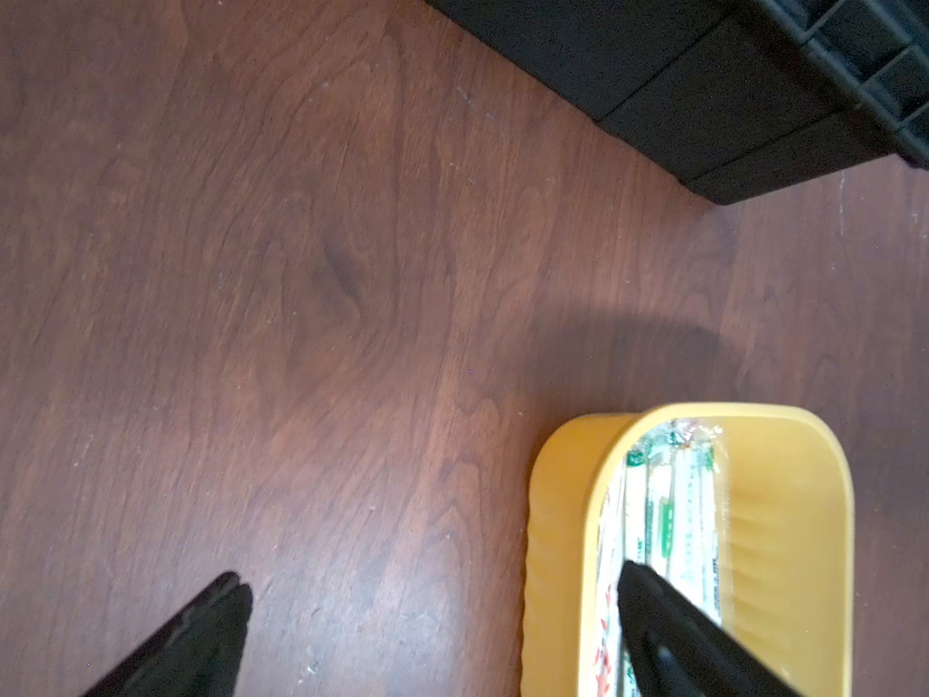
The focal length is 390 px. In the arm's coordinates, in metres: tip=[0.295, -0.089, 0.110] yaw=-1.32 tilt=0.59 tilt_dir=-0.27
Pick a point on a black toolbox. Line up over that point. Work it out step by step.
Black toolbox: at (758, 93)
Where the gripper would land: (375, 471)
Error right in the image ≈ 0.155 m
Error up in the image ≈ 0.159 m
Image right, in the arm's axes = (cos(yaw), sin(yaw)) = (cos(-1.32), sin(-1.32)) = (0.248, -0.969)
Image up, in the arm's axes = (-sin(yaw), cos(yaw)) = (0.969, 0.248)
Move = error right × image right + error up × image up = 0.155 × (0.248, -0.969) + 0.159 × (0.969, 0.248) = (0.193, -0.111) m
Goal = tip + move = (0.295, -0.089) + (0.193, -0.111) = (0.488, -0.200) m
Length of the move = √(0.193² + (-0.111)²) = 0.223 m
Lined up to begin with (within 0.02 m)? 0.223 ≥ 0.02, so no
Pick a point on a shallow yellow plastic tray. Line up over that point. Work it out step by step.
Shallow yellow plastic tray: at (789, 538)
Where the gripper would land: (375, 471)
Error right in the image ≈ 0.231 m
Error up in the image ≈ -0.046 m
Image right, in the arm's axes = (cos(yaw), sin(yaw)) = (cos(-1.32), sin(-1.32)) = (0.248, -0.969)
Image up, in the arm's axes = (-sin(yaw), cos(yaw)) = (0.969, 0.248)
Move = error right × image right + error up × image up = 0.231 × (0.248, -0.969) + (-0.046) × (0.969, 0.248) = (0.013, -0.235) m
Goal = tip + move = (0.295, -0.089) + (0.013, -0.235) = (0.308, -0.324) m
Length of the move = √(0.013² + (-0.235)²) = 0.235 m
Lined up to begin with (within 0.02 m)? 0.235 ≥ 0.02, so no
